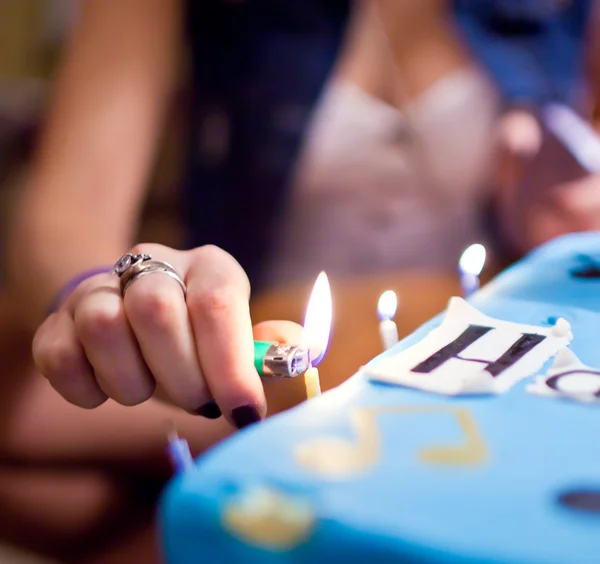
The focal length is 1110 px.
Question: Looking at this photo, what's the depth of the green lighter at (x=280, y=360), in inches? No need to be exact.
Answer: 12

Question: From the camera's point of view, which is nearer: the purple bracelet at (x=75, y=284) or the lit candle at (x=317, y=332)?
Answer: lit candle

